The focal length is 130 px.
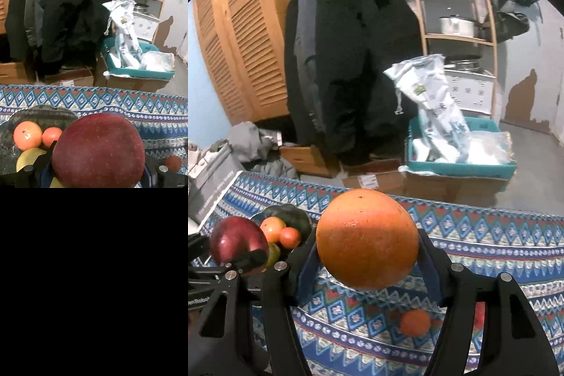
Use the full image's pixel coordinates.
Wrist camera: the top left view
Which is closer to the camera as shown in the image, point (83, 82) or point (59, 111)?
point (59, 111)

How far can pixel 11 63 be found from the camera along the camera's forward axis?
0.66m

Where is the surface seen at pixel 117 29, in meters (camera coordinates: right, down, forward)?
(0.099, -0.283, 0.500)

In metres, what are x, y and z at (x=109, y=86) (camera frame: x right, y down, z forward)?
(0.069, -0.035, 0.582)

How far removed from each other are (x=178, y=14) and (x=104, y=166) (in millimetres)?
1954

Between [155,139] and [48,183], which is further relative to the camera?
[155,139]

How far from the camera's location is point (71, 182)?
6.5cm

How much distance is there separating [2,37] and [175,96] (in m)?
0.95

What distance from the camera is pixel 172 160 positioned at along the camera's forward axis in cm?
22.7

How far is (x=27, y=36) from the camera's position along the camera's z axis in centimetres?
47.8

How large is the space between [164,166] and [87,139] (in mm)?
57

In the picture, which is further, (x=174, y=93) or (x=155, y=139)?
(x=174, y=93)

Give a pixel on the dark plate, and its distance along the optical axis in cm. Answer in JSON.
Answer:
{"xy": [1, 148], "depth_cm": 22.9}

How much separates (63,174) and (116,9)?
547 mm

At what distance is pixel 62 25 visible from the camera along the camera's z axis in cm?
45.4

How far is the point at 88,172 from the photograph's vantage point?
64 millimetres

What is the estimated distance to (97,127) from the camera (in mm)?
80

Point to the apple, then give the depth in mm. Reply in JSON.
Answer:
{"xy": [98, 156], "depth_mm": 67}
